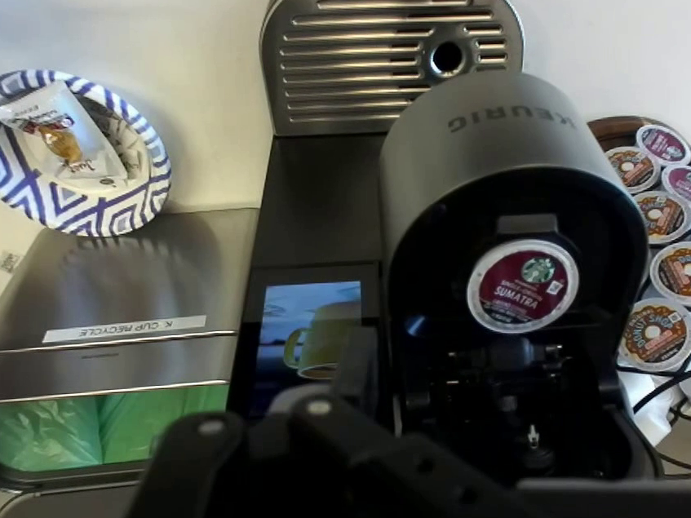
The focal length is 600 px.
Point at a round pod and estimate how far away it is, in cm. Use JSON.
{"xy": [524, 286], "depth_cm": 26.4}
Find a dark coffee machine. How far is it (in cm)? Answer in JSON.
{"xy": [484, 134], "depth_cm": 25.3}
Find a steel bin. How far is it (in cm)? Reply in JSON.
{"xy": [135, 280], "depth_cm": 50.2}
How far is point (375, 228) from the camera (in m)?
0.398
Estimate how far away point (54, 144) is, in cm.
48.2
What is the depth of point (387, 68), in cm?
45.8
